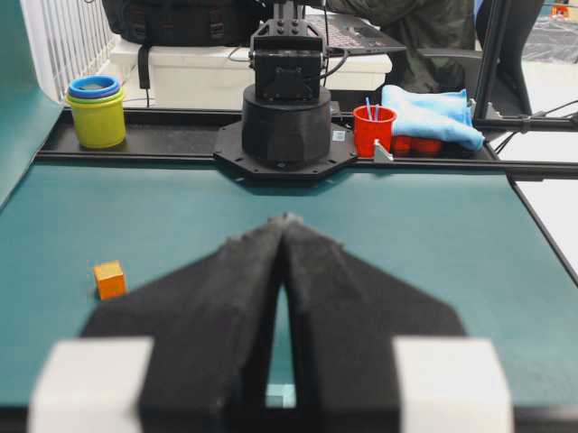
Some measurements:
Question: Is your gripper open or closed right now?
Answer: My gripper looks closed, with its fingers meeting in the middle.

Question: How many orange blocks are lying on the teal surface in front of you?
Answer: Just one

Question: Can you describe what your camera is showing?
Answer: My gripper is over a teal work surface with a small orange block on it, and at the far side are a black robot base, some colourful cups and a light blue cloth.

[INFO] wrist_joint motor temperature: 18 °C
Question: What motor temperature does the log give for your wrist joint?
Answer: The log gives a wrist joint motor temperature of 18 °C.

Question: ok so point (72,239) and point (510,152), which one is further away from the camera in this shot
Format: JSON
Answer: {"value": "point (510,152)"}

Question: What's the difference between how far point (423,30) is and how far the red cup seen at (372,130) is from the camera, in cm? Format: JSON
Answer: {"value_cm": 91.9}

